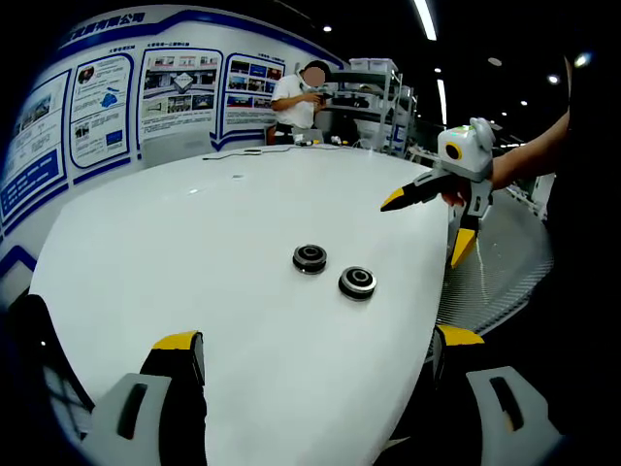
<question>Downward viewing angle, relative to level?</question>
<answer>~30°</answer>
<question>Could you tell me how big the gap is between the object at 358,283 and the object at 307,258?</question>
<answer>~0.028 m</answer>
